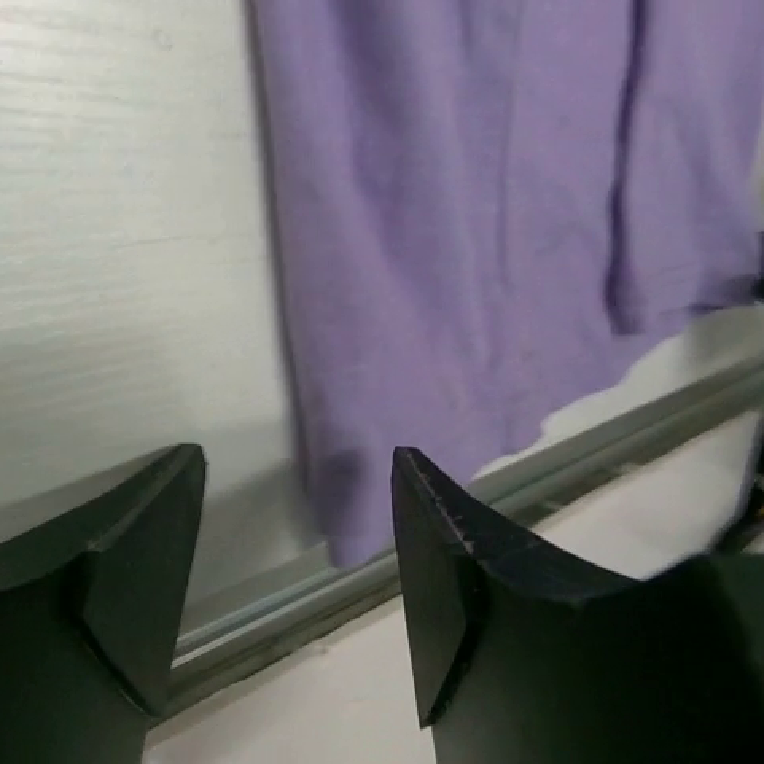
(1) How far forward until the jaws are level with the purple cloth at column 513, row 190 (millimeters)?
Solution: 90 mm
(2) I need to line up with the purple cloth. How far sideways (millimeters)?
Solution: 66 mm right
